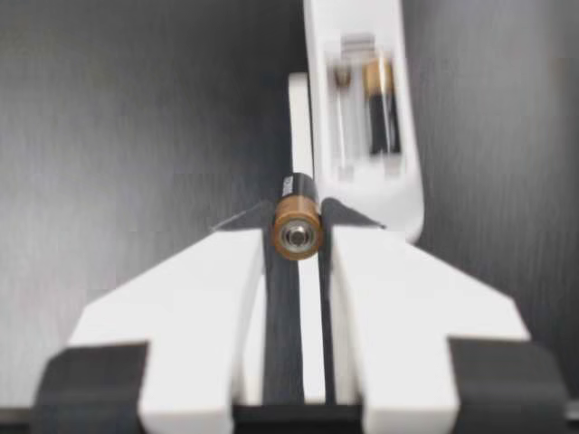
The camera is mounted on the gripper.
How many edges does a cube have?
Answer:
A cube has twelve edges.
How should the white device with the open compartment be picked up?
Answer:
Gently, by its outer sides
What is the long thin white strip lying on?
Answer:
The white strip is lying on the dark surface.
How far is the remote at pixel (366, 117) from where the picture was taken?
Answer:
Around 26.3 centimetres.
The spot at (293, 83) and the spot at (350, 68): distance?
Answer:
3.3 centimetres
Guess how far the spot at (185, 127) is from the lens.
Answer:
That's 28.8 centimetres.
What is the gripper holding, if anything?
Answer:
A battery
